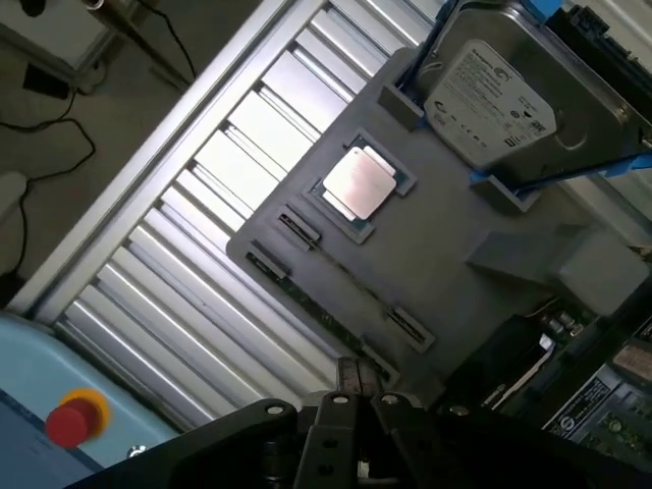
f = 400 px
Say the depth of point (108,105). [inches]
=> around 44.0 inches
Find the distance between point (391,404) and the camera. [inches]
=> around 4.2 inches
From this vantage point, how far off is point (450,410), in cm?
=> around 10.2 centimeters
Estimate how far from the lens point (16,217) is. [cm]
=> around 114.0 centimeters
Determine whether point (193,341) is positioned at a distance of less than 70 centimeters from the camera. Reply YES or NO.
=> YES
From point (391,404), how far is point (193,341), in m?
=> around 0.242 meters
